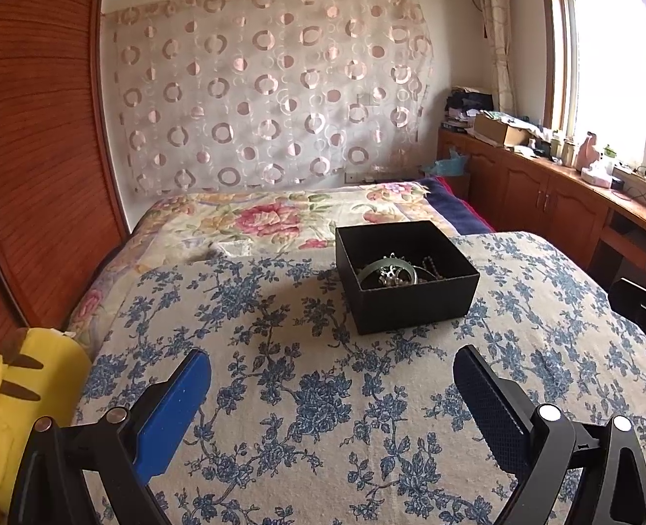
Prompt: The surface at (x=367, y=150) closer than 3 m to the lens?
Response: yep

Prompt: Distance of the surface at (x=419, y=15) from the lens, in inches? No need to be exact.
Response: Its depth is about 62 in.

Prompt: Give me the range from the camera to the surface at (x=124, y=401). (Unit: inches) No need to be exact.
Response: Roughly 9 in.

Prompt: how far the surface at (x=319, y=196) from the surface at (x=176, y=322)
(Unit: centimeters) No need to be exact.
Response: Best guess: 114 cm.

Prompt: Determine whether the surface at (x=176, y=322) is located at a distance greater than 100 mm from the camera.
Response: yep

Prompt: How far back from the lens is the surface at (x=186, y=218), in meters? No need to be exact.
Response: Around 1.20 m.

